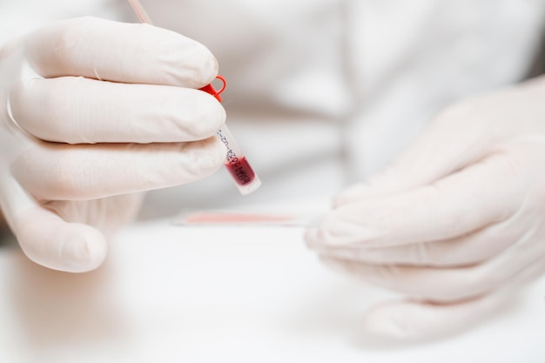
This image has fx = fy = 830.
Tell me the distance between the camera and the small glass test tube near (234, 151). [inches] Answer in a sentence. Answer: The estimated depth of the small glass test tube near (234, 151) from the camera is 9.7 inches.
